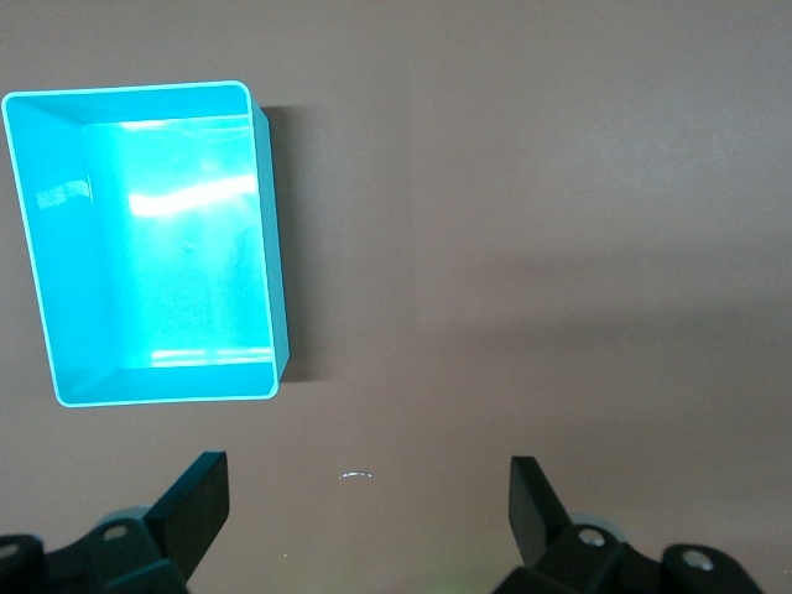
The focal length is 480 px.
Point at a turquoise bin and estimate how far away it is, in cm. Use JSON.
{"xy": [146, 191], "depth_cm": 57.2}
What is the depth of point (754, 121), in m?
0.561
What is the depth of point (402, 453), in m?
0.636
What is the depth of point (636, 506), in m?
0.652
